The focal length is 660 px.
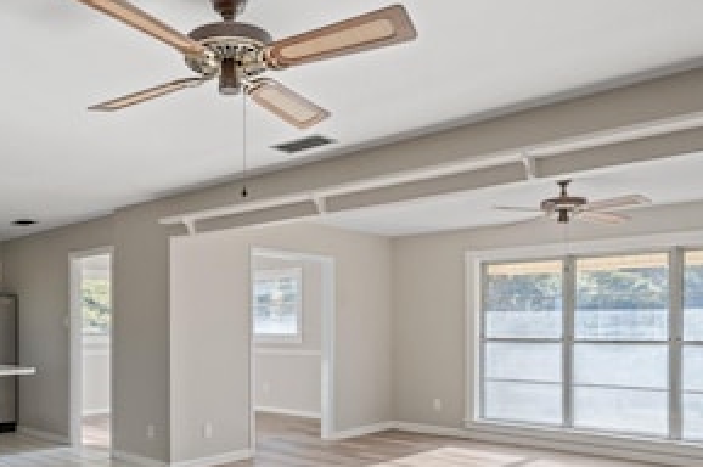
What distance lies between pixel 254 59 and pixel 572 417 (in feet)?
20.5

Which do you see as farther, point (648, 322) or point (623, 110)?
point (648, 322)

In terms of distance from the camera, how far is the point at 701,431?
22.0 feet

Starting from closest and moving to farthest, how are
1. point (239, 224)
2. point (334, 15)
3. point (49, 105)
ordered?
point (334, 15) → point (49, 105) → point (239, 224)

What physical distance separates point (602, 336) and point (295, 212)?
3974 millimetres

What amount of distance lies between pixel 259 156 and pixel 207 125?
2.69 ft

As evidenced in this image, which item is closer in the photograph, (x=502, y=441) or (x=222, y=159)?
(x=222, y=159)

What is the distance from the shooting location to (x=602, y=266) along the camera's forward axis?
7483mm

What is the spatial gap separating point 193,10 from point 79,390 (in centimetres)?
545

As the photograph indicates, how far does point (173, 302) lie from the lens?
5.71 m

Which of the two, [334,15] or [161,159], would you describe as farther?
[161,159]

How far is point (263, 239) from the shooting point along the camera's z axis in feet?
22.5

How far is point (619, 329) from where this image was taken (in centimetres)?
733

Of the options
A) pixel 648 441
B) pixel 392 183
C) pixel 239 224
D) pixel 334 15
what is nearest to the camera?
pixel 334 15

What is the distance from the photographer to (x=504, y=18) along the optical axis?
2837 millimetres

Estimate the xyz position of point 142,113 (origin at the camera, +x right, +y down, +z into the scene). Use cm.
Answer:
(-117, -66, 363)

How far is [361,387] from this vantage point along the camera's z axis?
7954 millimetres

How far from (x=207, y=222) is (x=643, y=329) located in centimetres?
453

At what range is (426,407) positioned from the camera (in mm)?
8168

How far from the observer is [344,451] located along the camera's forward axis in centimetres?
676

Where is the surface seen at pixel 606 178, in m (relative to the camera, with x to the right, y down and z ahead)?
(1.92, -0.38, 5.67)

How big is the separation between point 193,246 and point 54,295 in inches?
91.2

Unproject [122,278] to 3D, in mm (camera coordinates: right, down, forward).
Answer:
(-2223, 436, 6122)
